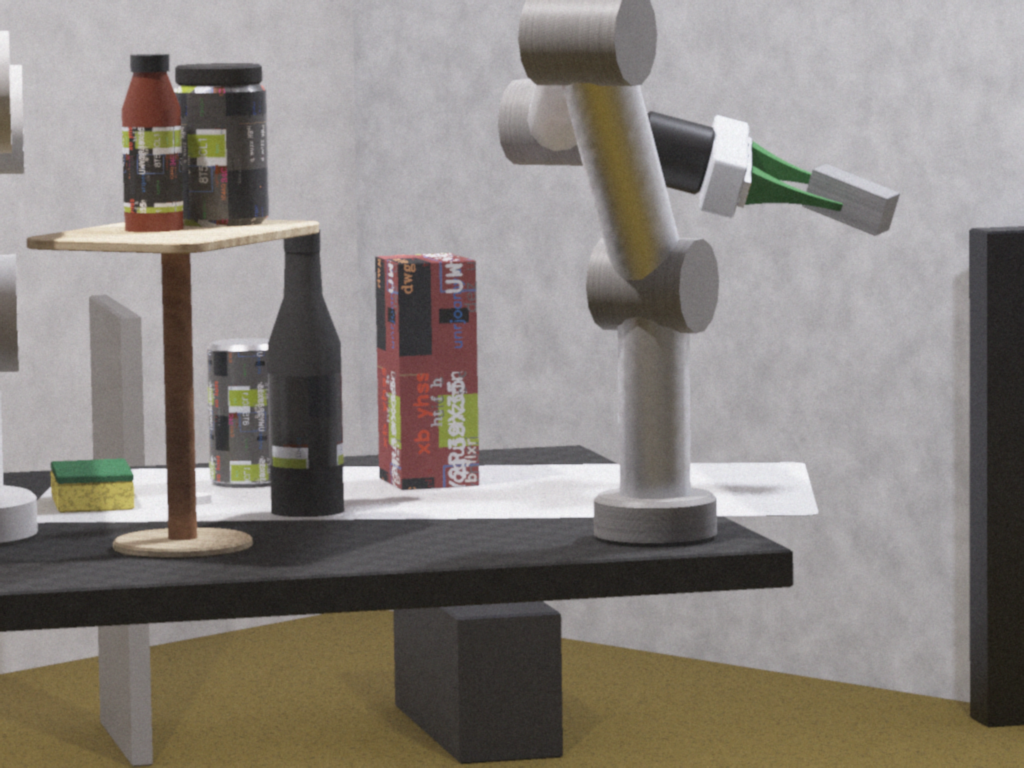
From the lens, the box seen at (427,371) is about 344 centimeters away.
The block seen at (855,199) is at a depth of 346 centimeters.
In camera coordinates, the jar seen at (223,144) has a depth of 314 centimeters.
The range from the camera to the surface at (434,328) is 344 centimeters.
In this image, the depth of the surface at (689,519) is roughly 313 centimeters.
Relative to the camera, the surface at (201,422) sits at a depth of 759 centimeters.
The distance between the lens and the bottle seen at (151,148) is 310 centimeters.
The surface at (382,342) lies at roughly 349 centimeters from the camera.
